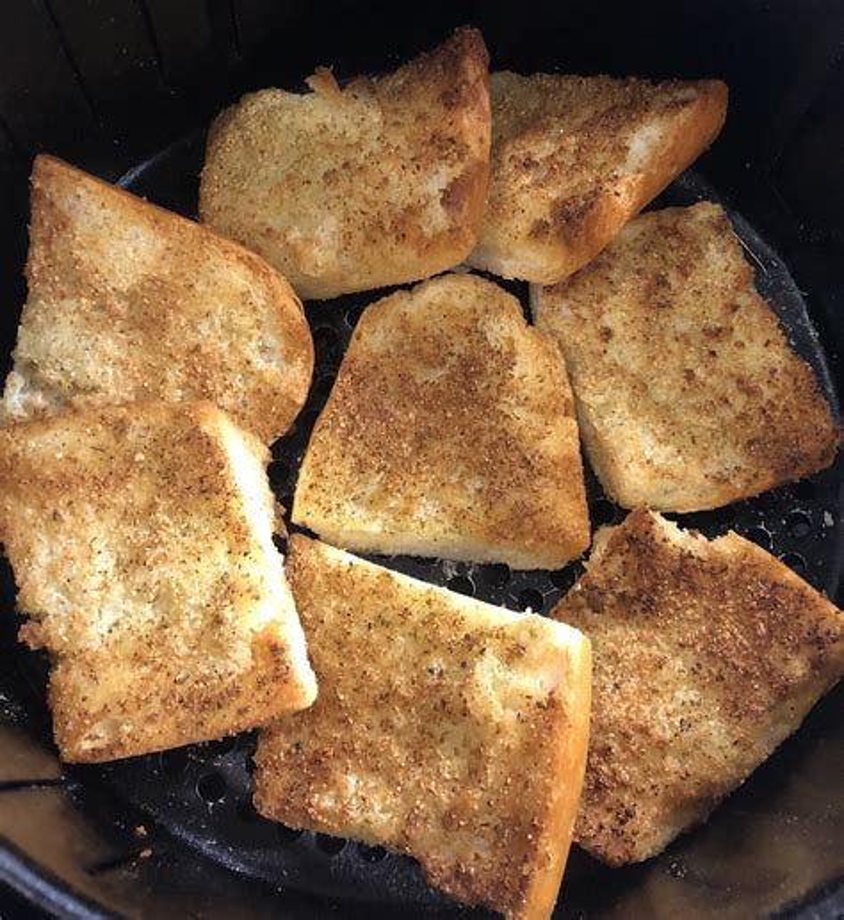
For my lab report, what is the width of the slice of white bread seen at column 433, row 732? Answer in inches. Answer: 3 inches
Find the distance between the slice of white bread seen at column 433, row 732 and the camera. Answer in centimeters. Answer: 42 centimeters
